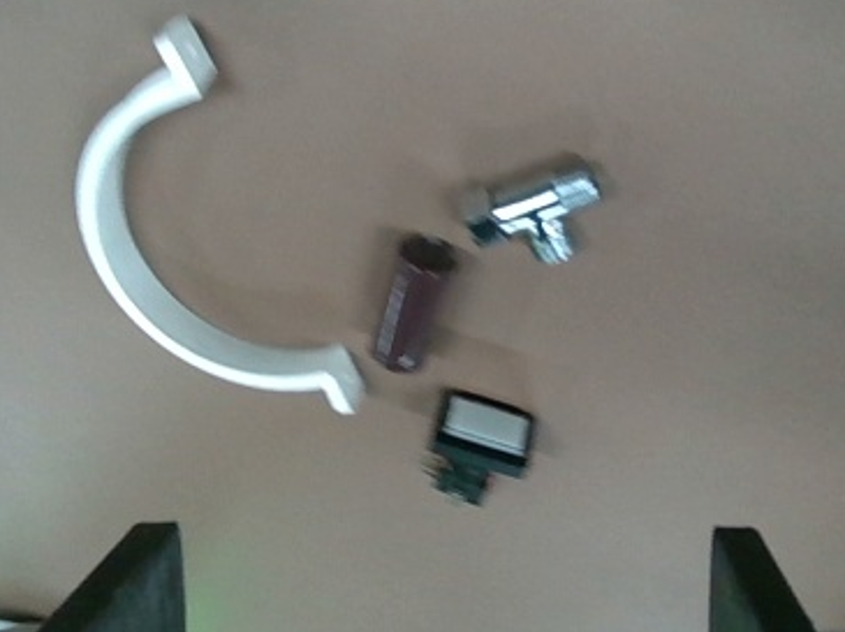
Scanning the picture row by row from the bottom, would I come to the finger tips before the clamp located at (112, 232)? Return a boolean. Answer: True
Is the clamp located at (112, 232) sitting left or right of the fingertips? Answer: Left
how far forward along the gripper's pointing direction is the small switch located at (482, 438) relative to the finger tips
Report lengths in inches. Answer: 10.7 in
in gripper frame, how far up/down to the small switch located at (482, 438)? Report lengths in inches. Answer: Down 2.4 in
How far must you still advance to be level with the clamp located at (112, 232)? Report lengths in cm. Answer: 26.2 cm
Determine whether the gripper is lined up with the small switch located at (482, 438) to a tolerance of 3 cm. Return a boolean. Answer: False
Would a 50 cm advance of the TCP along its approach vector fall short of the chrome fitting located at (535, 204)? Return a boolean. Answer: False
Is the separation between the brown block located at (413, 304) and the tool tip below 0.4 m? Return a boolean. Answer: True
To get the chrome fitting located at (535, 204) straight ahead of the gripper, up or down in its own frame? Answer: Up
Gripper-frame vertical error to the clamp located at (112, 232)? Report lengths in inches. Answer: Up 1.6 in
